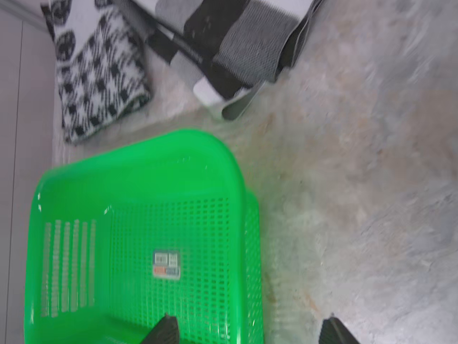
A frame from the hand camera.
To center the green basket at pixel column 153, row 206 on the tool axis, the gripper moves 15 centimetres to the left and 10 centimetres down.
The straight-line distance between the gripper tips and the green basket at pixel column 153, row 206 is 30 centimetres.
